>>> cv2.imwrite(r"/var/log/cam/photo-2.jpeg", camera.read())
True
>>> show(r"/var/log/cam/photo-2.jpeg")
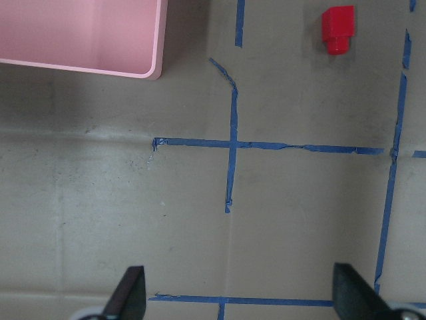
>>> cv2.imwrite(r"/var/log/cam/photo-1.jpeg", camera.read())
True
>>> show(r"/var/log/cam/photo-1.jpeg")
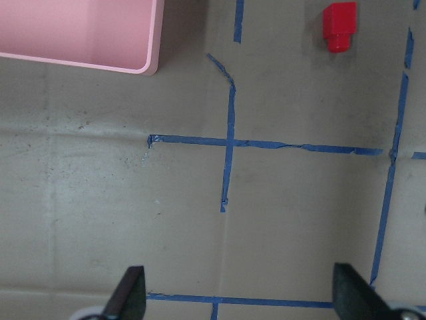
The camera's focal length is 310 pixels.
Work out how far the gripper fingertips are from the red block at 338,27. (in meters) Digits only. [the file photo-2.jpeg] 0.359
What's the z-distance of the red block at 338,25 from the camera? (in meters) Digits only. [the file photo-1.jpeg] 0.385
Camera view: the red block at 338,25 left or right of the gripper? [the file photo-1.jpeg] right
